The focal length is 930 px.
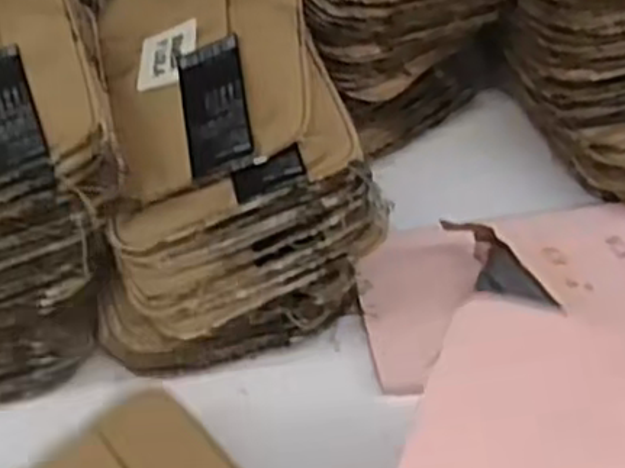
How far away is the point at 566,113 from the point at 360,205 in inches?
7.36

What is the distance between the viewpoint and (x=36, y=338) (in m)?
0.474

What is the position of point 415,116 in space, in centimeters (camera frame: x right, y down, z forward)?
(6.8, -7.8, 62.7)

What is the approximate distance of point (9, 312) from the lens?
460 millimetres

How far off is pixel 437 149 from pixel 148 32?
8.45 inches

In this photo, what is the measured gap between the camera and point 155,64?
507 millimetres

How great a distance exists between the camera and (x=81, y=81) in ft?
1.492

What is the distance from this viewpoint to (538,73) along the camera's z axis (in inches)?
23.05

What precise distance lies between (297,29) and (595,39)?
0.176 meters

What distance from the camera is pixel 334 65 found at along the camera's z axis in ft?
1.852

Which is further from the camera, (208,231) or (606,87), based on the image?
(606,87)

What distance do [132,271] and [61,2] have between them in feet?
0.562

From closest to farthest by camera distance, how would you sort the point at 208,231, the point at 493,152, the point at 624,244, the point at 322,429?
the point at 208,231 < the point at 322,429 < the point at 624,244 < the point at 493,152

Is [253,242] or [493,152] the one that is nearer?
[253,242]

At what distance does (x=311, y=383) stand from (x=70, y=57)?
0.702 ft

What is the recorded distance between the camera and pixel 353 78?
57.5 cm

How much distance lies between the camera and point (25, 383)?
481 mm

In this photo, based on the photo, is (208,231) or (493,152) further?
(493,152)

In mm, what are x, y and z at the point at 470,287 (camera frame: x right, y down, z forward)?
(87, 29, 530)

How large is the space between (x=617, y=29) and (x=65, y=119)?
0.316m

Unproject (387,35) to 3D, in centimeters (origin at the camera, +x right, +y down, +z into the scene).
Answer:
(4.5, -12.0, 56.4)

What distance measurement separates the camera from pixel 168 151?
0.467 meters

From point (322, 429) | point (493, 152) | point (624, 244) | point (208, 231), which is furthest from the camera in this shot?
point (493, 152)
